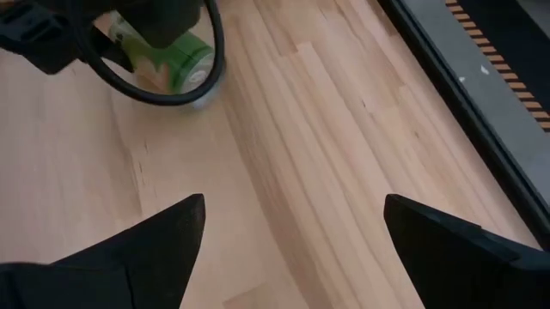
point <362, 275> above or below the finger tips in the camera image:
below
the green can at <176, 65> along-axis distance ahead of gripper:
18.1 cm
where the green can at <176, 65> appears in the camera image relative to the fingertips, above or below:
above
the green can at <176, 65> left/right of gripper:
left
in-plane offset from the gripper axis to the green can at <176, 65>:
left: 10.2 cm, up: 4.4 cm
